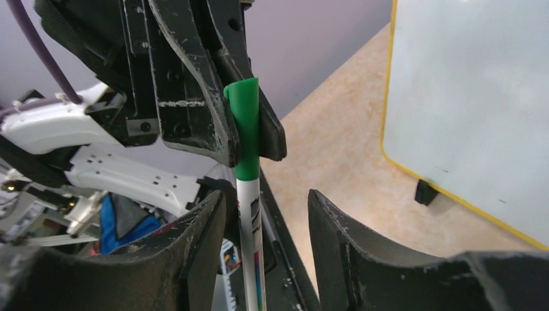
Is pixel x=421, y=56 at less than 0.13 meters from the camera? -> no
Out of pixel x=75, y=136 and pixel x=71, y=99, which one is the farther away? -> pixel x=75, y=136
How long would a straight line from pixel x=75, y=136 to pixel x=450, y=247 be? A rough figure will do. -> 0.47 meters
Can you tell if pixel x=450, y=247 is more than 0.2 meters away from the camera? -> yes
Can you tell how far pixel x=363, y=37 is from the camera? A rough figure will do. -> 0.73 meters
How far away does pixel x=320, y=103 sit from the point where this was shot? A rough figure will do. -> 0.67 meters
